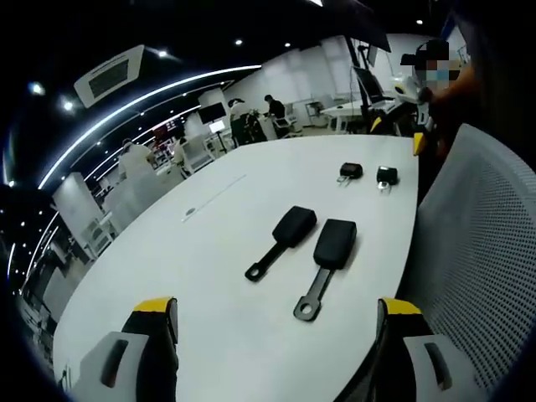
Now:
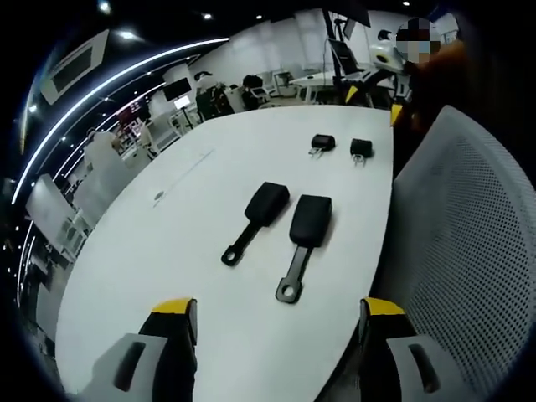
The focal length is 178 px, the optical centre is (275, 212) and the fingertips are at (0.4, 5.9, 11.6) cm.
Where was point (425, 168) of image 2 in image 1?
[445, 191]
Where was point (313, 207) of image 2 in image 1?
[338, 231]
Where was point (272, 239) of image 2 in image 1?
[297, 260]
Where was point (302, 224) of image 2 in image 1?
[327, 246]
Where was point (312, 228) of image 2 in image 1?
[336, 250]
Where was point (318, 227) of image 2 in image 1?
[342, 250]
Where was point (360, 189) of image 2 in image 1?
[385, 215]
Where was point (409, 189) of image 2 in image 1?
[433, 215]
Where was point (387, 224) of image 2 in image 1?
[409, 249]
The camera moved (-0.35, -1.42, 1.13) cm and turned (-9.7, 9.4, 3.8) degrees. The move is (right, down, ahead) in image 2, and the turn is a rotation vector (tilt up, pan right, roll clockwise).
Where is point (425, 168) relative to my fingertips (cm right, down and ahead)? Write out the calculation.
In image 1: (445, 191)
Lens distortion: too large to triangulate
Estimated depth ≈ 19.1 cm
Right of the camera ≈ 22.6 cm
Down from the camera ≈ -6.7 cm
Offset = (right, down, depth) − fingertips = (22.6, -6.7, 19.1) − (0.4, 5.9, 11.6) = (22.2, -12.6, 7.5) cm
Between the fingers? no
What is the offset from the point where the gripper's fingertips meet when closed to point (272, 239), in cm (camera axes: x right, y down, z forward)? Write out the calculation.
In image 1: (297, 260)
Lens distortion: too large to triangulate
Estimated depth ≈ 26.9 cm
Right of the camera = (x − centre x) × depth ÷ focal length = (272 − 275) × 26.9 ÷ 178 = -0.5 cm
Down from the camera = (y − centre y) × depth ÷ focal length = (239 − 212) × 26.9 ÷ 178 = 4.1 cm
Offset = (right, down, depth) − fingertips = (-0.5, 4.1, 26.9) − (0.4, 5.9, 11.6) = (-0.9, -1.8, 15.3) cm
Between the fingers? no
